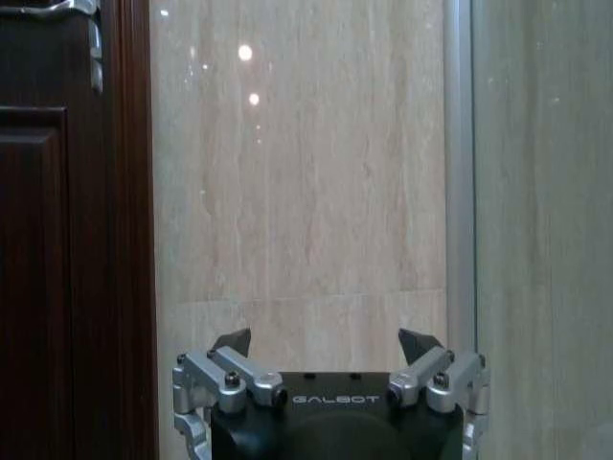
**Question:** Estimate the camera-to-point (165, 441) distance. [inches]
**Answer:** 19.9 inches

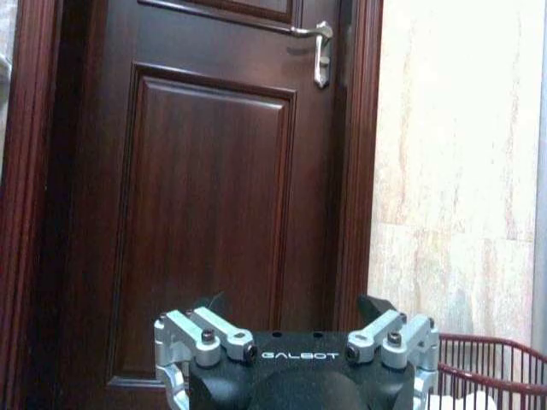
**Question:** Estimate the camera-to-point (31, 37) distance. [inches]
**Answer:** 23.9 inches

